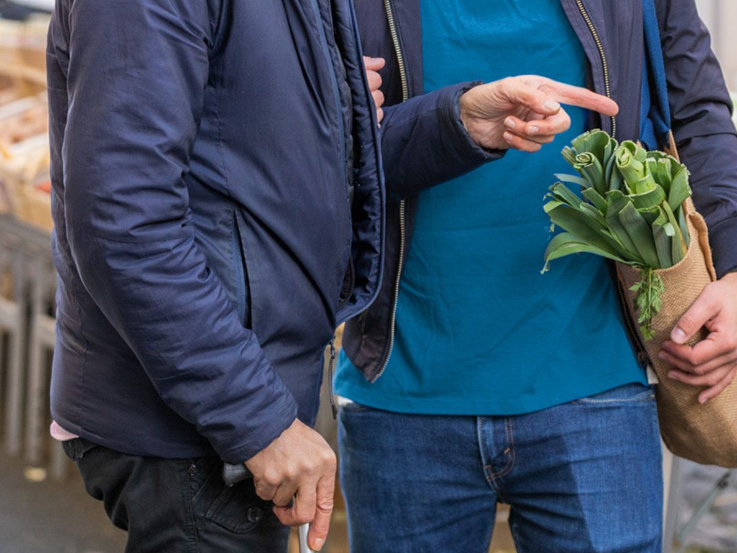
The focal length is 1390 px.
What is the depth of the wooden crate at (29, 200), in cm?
503.9
